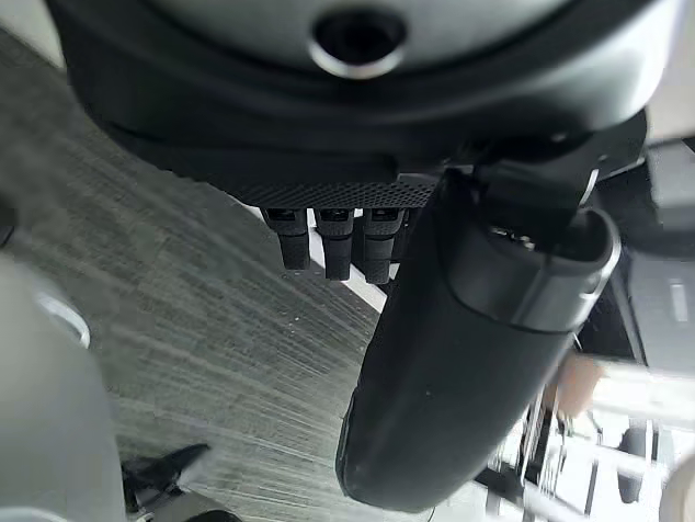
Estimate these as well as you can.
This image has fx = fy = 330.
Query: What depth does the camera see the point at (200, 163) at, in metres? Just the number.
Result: 0.067
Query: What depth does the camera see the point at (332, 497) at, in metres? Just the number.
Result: 0.851
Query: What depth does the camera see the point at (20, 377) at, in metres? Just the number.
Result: 0.159
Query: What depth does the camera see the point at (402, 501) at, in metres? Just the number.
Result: 0.085
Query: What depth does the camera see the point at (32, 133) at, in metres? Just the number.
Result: 0.503
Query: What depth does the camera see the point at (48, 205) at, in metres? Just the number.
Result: 0.512
